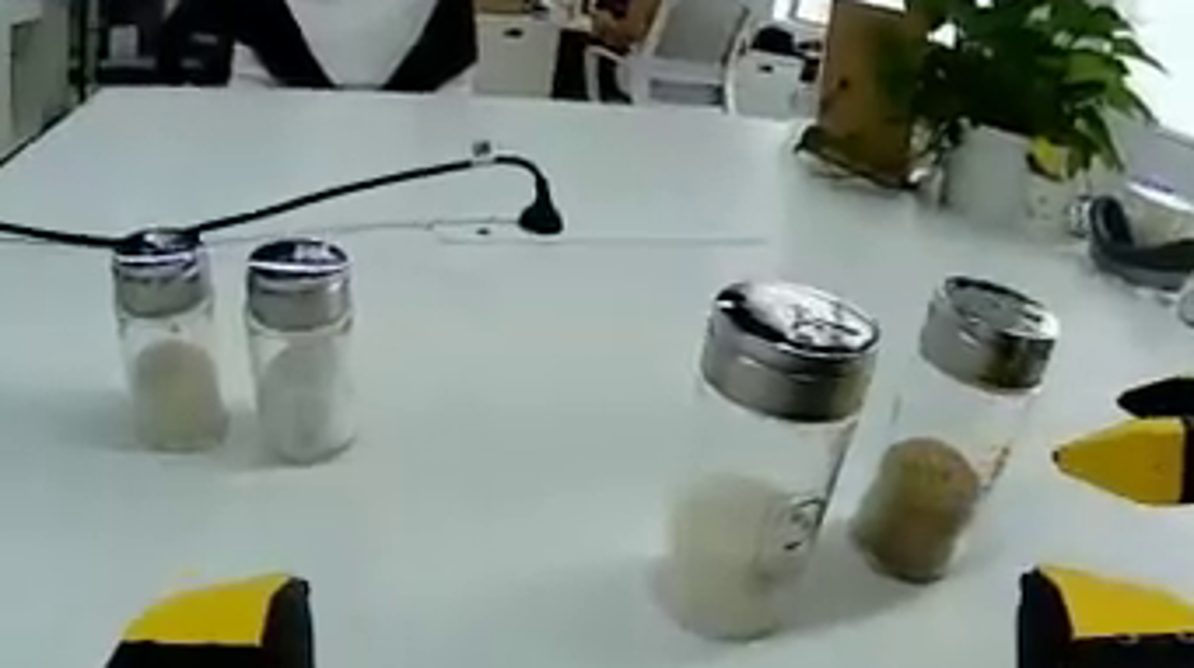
Suppose the picture is reflected across a vertical line. Would the potted plant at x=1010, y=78 then sit to the left or right of the seasoning bottle at x=782, y=347?
left
Suppose the photo is turned upside down. Does the seasoning bottle at x=782, y=347 end up nearer the top than the potted plant?
yes
To tow the potted plant over to the seasoning bottle at x=782, y=347, which way should the robot drag it, left or right?
left
If the seasoning bottle at x=782, y=347 and the potted plant were towed in a line straight toward the camera, would the potted plant be in front?
no
With fake shallow focus locked on the nearest part of the scene, which of the potted plant or the seasoning bottle at x=782, y=347 would look softer?
the potted plant
If the items were listed from top to bottom as they appear in the image, would the potted plant come after the seasoning bottle at x=782, y=347?
no
